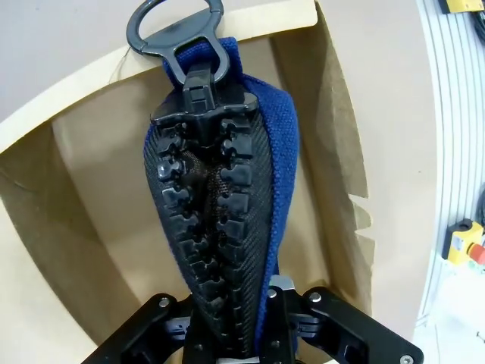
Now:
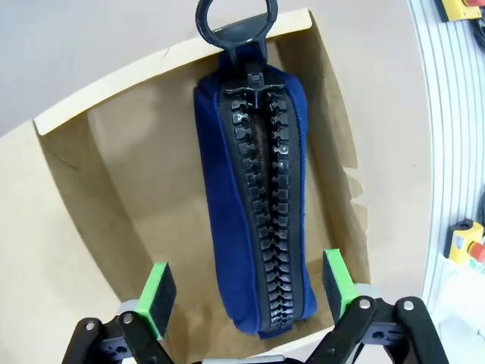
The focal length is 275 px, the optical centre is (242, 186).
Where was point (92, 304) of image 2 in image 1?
[65, 342]
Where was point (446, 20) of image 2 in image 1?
[447, 12]
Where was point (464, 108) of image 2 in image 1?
[465, 105]
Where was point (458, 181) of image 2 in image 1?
[457, 180]
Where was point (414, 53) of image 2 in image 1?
[421, 47]
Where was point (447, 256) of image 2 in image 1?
[446, 257]
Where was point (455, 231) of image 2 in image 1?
[454, 232]
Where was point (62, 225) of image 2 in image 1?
[21, 262]
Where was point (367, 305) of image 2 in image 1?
on the gripper
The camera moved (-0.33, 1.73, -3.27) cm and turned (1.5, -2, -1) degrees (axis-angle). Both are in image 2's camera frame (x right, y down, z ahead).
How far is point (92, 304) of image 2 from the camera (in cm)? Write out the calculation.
Same point in image 1: (65, 342)
Lens distortion: too large to triangulate
Depth by eye ≈ 16.3 cm
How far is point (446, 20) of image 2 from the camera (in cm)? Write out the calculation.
Same point in image 1: (447, 12)
Lens distortion: too large to triangulate
Depth by eye ≈ 35.0 cm
